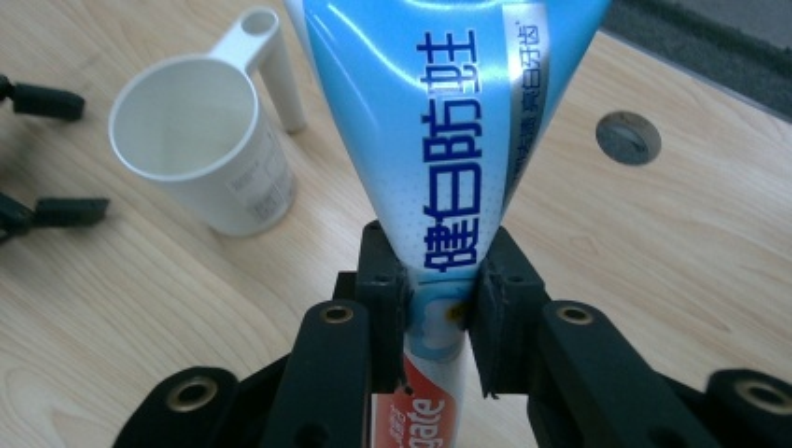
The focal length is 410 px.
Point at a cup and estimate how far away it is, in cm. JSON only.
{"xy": [193, 140], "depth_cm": 25.8}
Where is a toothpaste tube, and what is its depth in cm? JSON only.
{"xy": [443, 73], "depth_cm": 6.5}
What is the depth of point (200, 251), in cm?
28.2
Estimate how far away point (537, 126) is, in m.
0.071
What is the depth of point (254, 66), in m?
0.221
